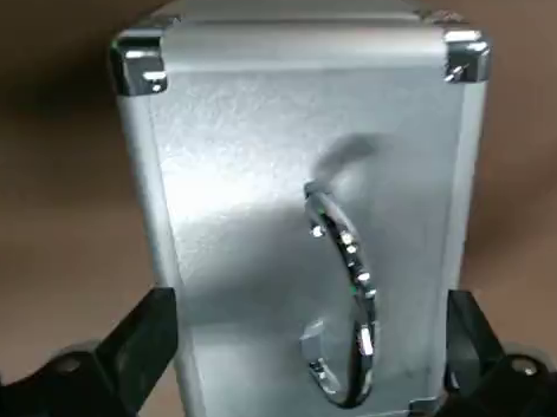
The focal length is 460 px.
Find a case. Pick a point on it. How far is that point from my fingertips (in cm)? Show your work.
Where the fingertips would meet: pixel (314, 295), depth ≈ 15.6 cm
Case: pixel (267, 212), depth ≈ 20.9 cm
Ahead = object depth - fingertip depth = 20.9 - 15.6 = 5.3 cm
Right of the fingertips ≈ -2.4 cm
Down from the fingertips ≈ -2.1 cm
Total distance = √(ahead² + right² + down²) = √(5.3² + (-2.4)² + (-2.1)²) = 6.2 cm
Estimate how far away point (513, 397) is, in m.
0.09
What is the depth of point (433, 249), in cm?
23.1
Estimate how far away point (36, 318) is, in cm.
40.3
